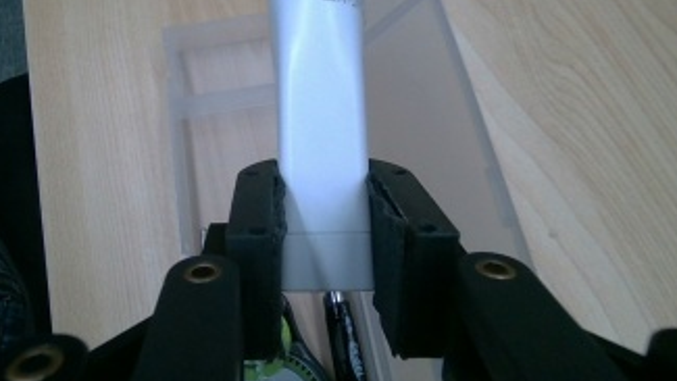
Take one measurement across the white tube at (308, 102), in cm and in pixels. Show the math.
True size ≈ 2.0 cm
Edges: (277, 104), (365, 101)
Size in pixels = √((365 - 277)² + (104 - 101)²) = 88 px
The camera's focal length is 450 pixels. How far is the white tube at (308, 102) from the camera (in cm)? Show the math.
Depth = focal length · true size / size in pixels = 450 · 2.0 / 88 = 10.2 cm
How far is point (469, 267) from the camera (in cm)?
7.1
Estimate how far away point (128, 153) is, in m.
0.23
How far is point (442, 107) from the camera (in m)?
0.24
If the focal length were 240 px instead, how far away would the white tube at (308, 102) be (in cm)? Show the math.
Depth = focal length · true size / size in pixels = 240 · 2.0 / 88 = 5.5 cm
